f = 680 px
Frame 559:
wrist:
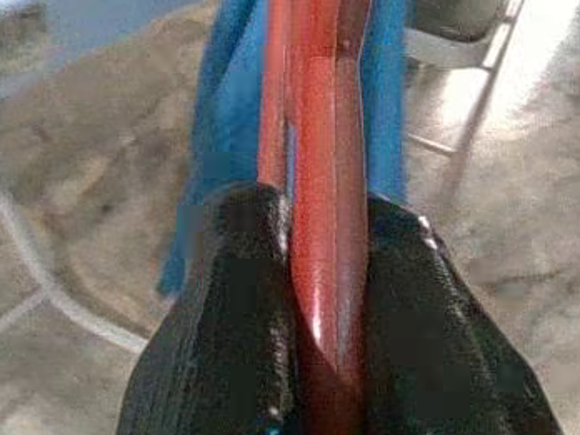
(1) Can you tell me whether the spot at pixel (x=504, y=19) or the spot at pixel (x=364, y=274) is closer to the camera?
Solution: the spot at pixel (x=364, y=274)
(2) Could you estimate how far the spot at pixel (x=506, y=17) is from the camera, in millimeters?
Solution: 1045 mm
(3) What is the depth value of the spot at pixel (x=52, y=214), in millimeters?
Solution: 1175 mm
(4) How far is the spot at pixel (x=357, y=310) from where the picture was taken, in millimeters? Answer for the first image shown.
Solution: 68 mm
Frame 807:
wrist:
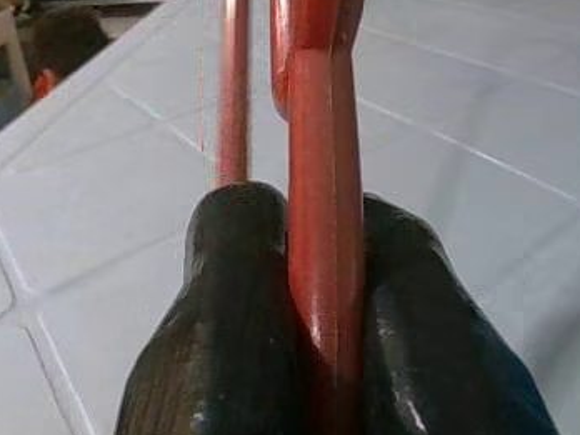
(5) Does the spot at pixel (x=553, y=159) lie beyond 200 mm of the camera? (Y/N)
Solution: Y
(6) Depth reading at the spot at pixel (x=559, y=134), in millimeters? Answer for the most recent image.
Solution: 372 mm
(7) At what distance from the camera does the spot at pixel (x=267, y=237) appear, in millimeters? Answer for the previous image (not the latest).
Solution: 72 mm
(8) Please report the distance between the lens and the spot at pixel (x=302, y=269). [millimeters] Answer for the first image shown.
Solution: 70 mm
